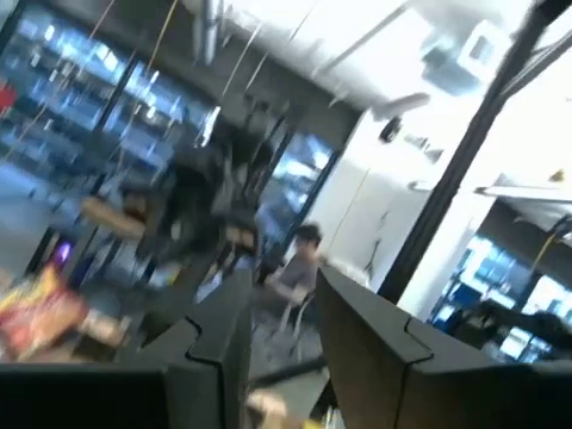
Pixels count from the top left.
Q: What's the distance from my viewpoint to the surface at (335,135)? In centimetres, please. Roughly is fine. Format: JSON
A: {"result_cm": 451}
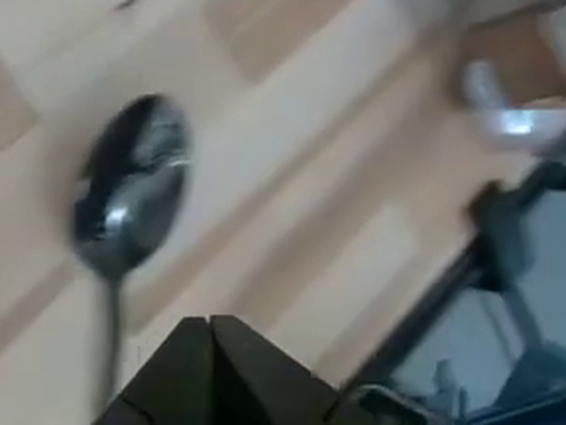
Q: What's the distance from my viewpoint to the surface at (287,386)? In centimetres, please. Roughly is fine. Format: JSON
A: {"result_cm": 8}
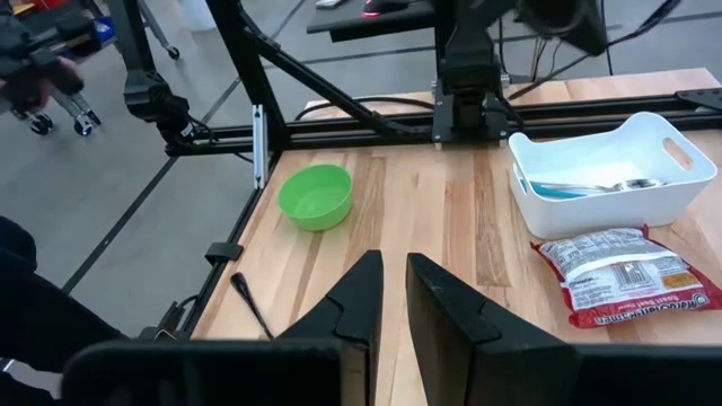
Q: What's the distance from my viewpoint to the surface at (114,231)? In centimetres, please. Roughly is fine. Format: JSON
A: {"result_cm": 203}
